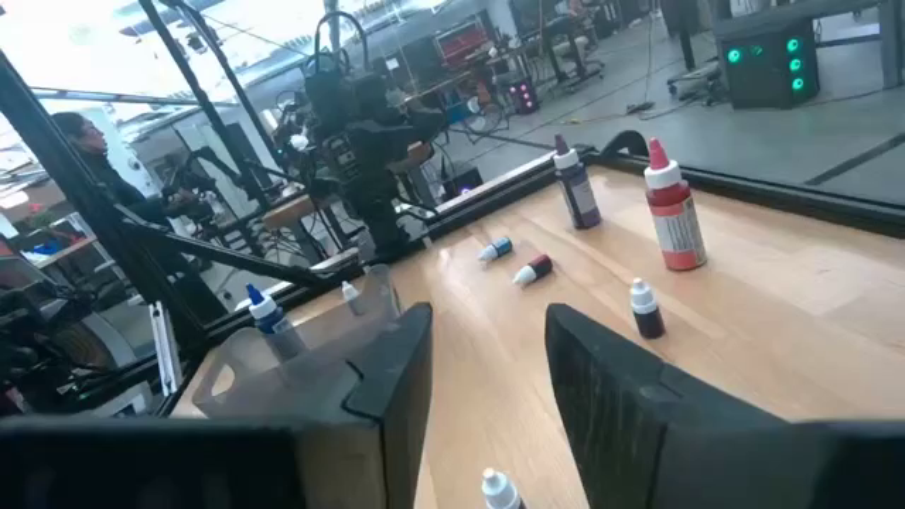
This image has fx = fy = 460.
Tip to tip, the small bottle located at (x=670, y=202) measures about 12 cm.
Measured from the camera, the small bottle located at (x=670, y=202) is 38 cm away.
